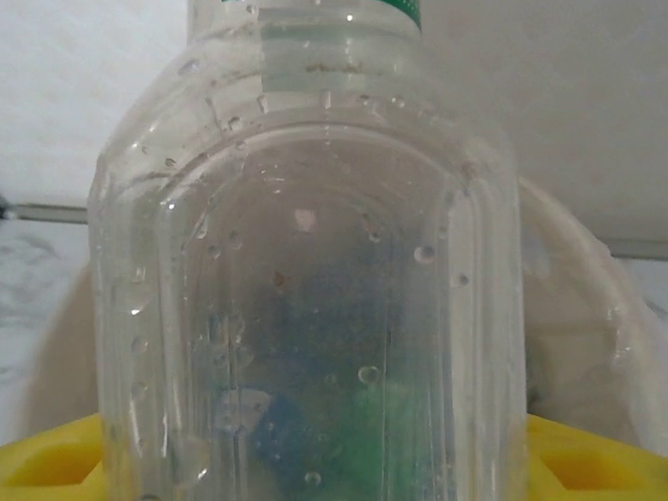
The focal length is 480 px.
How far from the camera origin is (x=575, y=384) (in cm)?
22.9

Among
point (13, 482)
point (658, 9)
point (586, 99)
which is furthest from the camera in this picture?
point (586, 99)

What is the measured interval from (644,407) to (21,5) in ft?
1.883

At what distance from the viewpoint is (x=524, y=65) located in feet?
1.351

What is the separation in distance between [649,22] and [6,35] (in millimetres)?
596

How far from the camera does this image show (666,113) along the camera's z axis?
1.405 ft

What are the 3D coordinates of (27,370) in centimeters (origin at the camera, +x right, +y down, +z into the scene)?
(-13.5, 5.3, 20.6)

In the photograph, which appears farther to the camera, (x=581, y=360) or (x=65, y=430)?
(x=581, y=360)

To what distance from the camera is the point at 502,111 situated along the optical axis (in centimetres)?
45.4

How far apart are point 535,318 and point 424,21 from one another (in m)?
0.264

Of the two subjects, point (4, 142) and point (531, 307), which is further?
point (4, 142)

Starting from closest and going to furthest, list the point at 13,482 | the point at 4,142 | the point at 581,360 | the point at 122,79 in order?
the point at 13,482 → the point at 581,360 → the point at 122,79 → the point at 4,142

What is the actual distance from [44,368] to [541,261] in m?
0.245

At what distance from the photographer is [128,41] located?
1.497 ft

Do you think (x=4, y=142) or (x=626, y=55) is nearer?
(x=626, y=55)

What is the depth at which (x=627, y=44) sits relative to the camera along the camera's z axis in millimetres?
382

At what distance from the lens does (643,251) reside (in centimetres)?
55.9

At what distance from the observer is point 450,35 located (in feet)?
1.309

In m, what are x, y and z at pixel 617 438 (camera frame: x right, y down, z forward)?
(0.106, 0.070, 0.179)

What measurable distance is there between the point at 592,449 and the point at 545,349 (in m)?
0.205

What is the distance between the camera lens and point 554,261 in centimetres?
23.6

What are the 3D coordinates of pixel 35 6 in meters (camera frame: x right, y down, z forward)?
(-0.286, -0.234, 0.443)

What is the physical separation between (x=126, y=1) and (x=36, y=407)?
1.218ft
